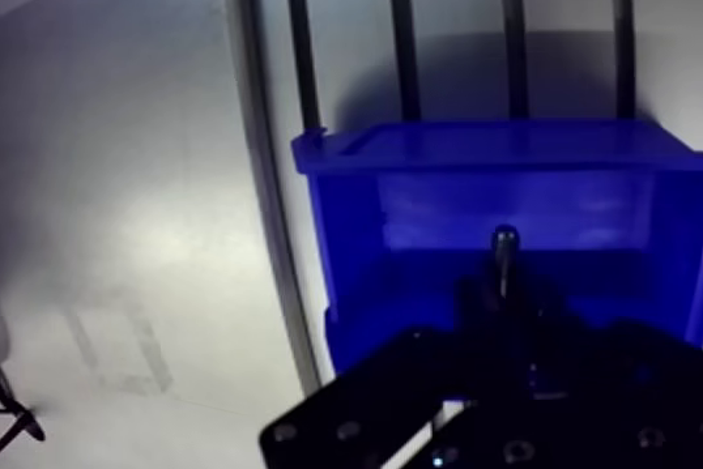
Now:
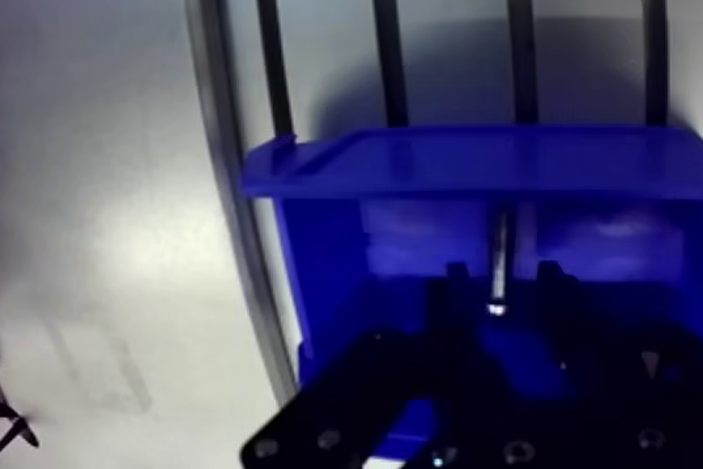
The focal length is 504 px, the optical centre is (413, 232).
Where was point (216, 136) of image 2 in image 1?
[251, 129]
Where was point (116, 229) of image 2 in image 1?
[148, 215]
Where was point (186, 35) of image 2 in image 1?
[225, 40]
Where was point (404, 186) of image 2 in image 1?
[435, 162]
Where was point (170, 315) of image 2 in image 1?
[197, 294]
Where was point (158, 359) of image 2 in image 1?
[182, 338]
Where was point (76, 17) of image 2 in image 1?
[114, 21]
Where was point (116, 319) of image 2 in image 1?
[141, 302]
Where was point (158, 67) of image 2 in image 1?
[198, 67]
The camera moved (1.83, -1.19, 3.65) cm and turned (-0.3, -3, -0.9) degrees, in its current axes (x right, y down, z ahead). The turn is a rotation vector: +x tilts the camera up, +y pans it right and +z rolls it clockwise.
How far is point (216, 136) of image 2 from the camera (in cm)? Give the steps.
Match in image 1: (251, 129)
Lens distortion: too large to triangulate
Depth by eye ≈ 20.1 cm
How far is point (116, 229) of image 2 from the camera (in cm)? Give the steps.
Match in image 1: (148, 215)
Lens distortion: too large to triangulate
Depth by eye ≈ 23.6 cm
